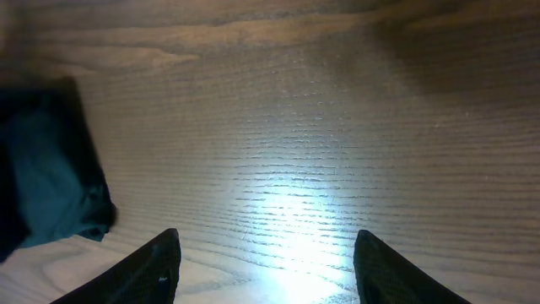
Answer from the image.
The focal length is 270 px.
<question>How much farther forward along the gripper's axis is the black fabric @ [56, 206] than the fingertips? Answer in a sentence.</question>
<answer>That'd be 14.0 cm.</answer>
<question>Looking at the image, is the black fabric @ [56, 206] situated on the gripper's left or right? Tell me briefly.</question>
<answer>Left, judging by the image.</answer>
